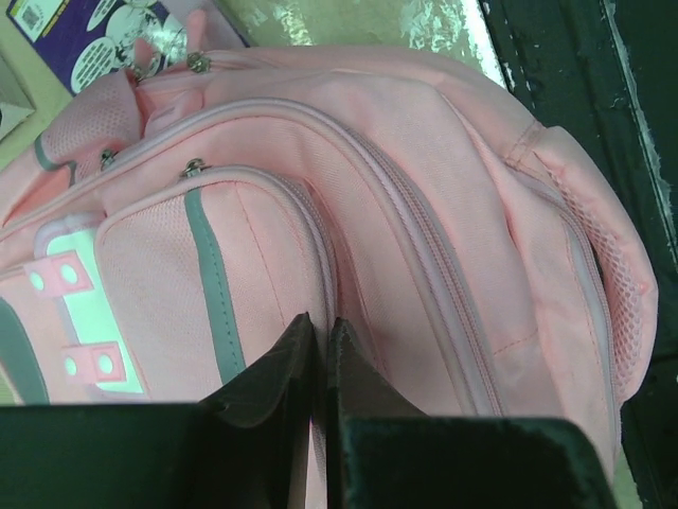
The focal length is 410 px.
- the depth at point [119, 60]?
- Close to 11.4 in.
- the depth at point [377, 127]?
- Close to 5.9 in.
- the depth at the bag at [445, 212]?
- Close to 5.8 in.
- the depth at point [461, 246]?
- Close to 5.8 in.
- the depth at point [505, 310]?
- Close to 5.8 in.
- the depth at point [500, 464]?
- Close to 1.2 in.
